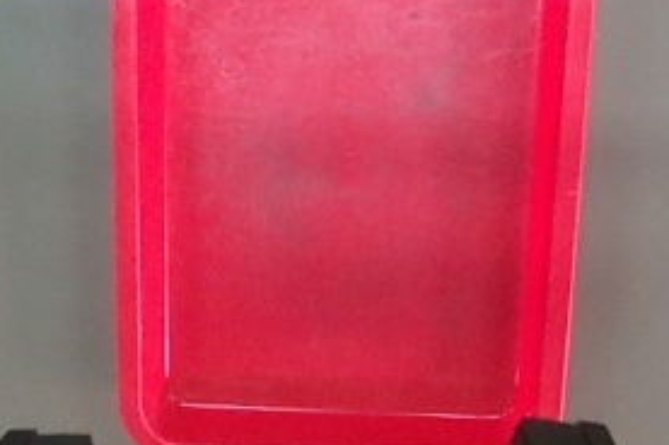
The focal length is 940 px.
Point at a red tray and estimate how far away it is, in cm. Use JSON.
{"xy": [351, 78], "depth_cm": 55.0}
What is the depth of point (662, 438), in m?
0.59
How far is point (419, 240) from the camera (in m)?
0.57
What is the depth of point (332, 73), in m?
0.55
